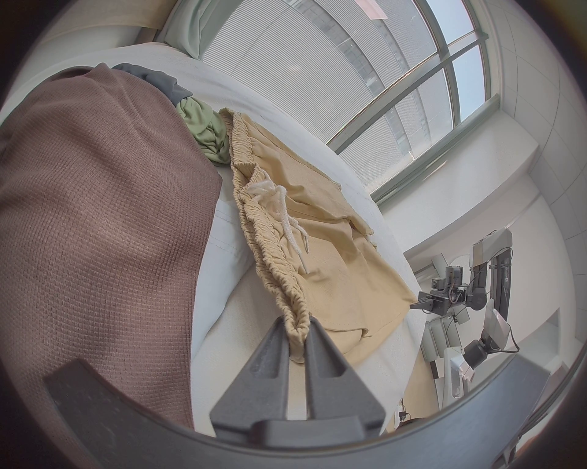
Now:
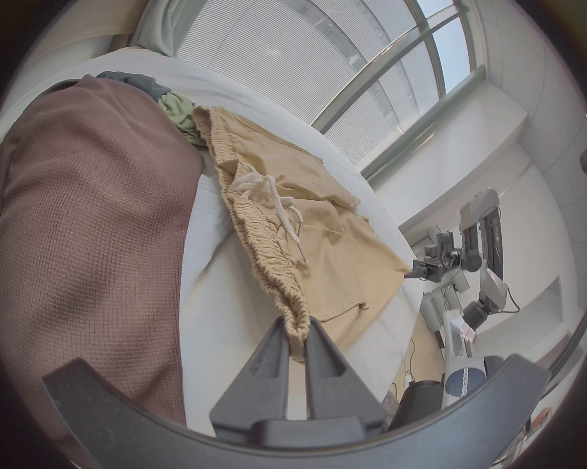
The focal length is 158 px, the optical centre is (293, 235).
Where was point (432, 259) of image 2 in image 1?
[438, 292]
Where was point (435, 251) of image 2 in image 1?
[442, 284]
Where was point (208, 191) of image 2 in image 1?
[225, 222]
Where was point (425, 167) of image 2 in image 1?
[434, 195]
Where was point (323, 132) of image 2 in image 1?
[337, 152]
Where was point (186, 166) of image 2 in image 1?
[201, 190]
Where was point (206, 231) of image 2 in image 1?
[220, 272]
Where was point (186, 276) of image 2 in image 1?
[196, 328]
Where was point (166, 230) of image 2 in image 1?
[174, 275]
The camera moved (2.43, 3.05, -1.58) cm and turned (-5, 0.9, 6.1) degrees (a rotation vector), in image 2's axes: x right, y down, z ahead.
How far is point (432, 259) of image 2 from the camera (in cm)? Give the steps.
Same point in image 1: (438, 292)
Lens distortion: too large to triangulate
Estimated depth: about 40.8 cm
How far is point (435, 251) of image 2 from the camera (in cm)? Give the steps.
Same point in image 1: (442, 284)
Lens distortion: too large to triangulate
Estimated depth: about 41.2 cm
